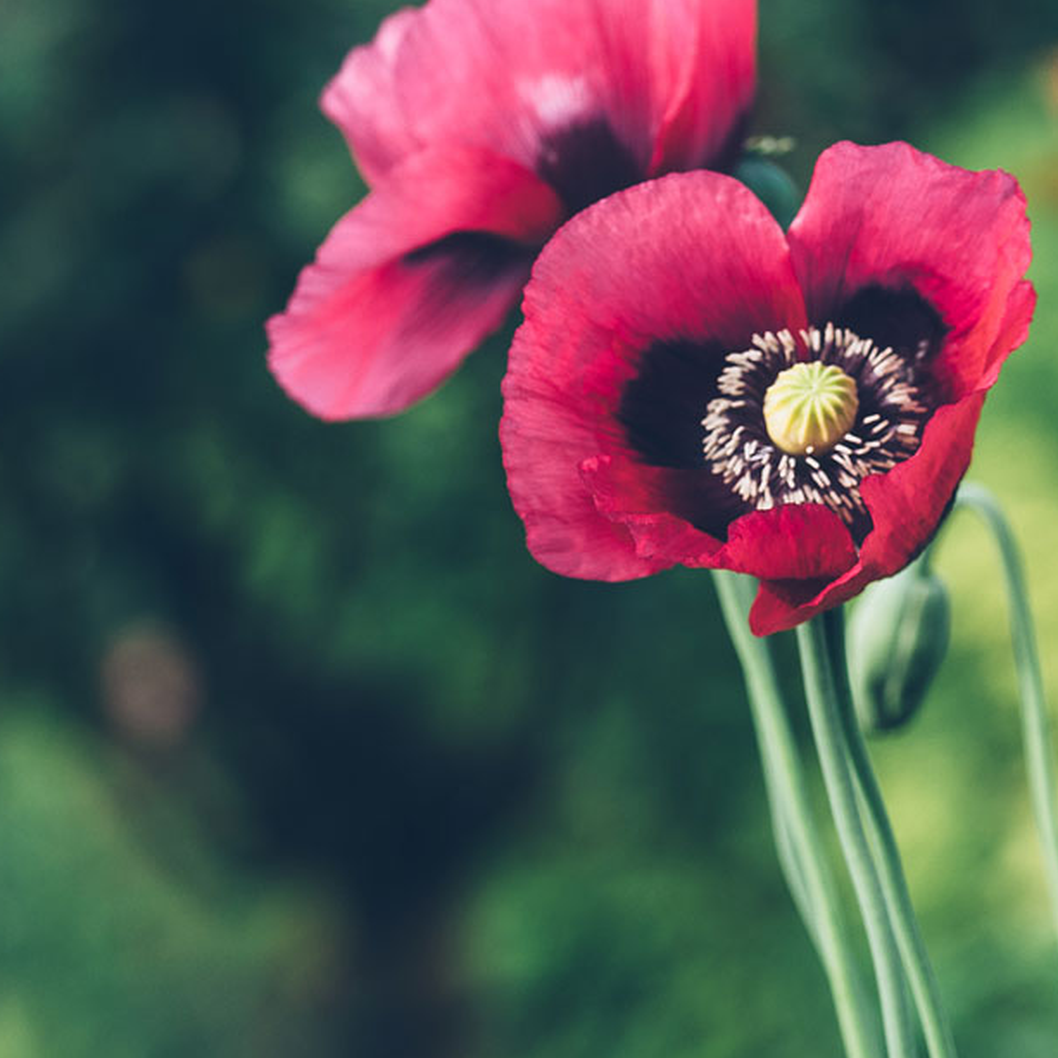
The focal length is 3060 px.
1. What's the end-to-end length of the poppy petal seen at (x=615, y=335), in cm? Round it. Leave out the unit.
7
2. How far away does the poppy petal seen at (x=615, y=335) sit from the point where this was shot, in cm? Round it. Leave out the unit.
48
